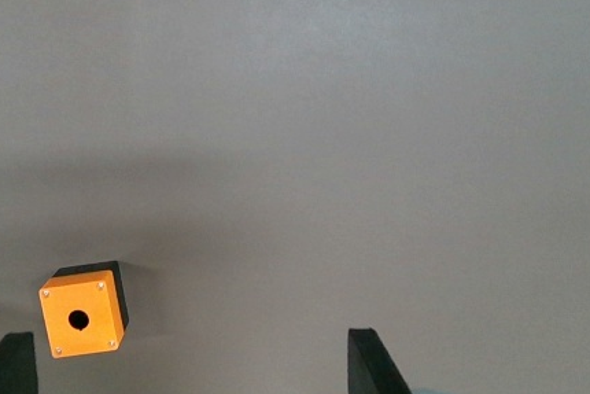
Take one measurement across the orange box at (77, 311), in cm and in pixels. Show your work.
Real span: about 8.3 cm
Edges: (44, 317), (124, 303)
Apparent span = sqrt((124 - 44)^2 + (317 - 303)^2) = 81 px
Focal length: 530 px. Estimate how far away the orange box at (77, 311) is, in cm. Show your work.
Depth = focal length * real span / apparent span = 530 * 8.3 / 81 = 54.3 cm
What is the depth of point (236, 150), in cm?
58.9
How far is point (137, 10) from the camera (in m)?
0.572
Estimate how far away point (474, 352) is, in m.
0.616
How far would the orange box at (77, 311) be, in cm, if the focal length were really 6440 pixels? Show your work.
Depth = focal length * real span / apparent span = 6440 * 8.3 / 81 = 659.9 cm
